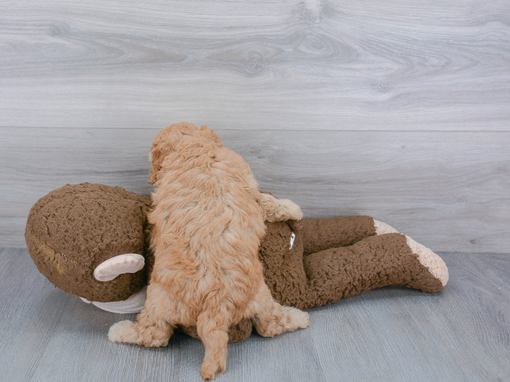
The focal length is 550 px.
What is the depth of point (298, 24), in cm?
85.5
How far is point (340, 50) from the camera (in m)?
0.87
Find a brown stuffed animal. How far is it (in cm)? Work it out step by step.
Position in the image: (289, 252)
Edges: (27, 240), (446, 270)
Apparent span = √((446 − 27)² + (270 − 240)²) = 420 px
True span ≈ 61.0 cm
Distance = focal length × true span ÷ apparent span = 550 × 61.0 ÷ 420 = 79.9 cm
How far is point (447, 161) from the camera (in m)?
0.92
